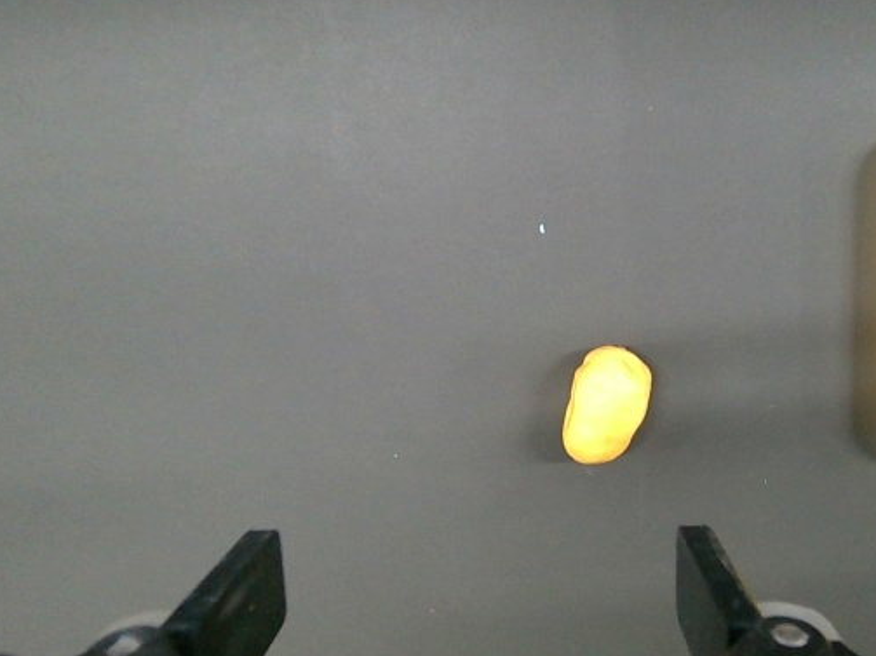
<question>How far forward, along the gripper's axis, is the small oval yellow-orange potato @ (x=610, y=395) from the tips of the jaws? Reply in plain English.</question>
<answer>For the fingertips to be even with the small oval yellow-orange potato @ (x=610, y=395), the arm must advance 12.9 in.</answer>
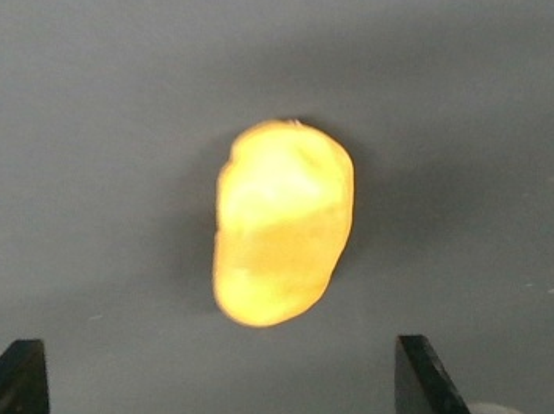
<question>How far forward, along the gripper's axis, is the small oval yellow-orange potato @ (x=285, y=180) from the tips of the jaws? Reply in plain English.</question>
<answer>For the fingertips to be even with the small oval yellow-orange potato @ (x=285, y=180), the arm must advance 3.3 in.</answer>
